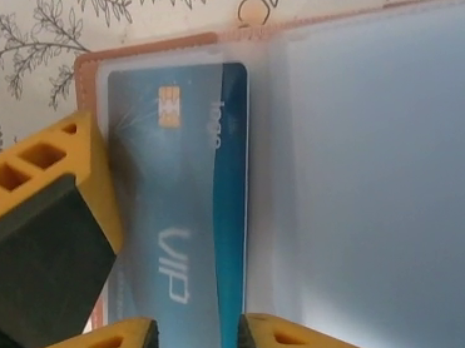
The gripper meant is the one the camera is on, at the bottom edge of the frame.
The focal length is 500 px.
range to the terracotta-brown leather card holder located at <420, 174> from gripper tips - 59 mm
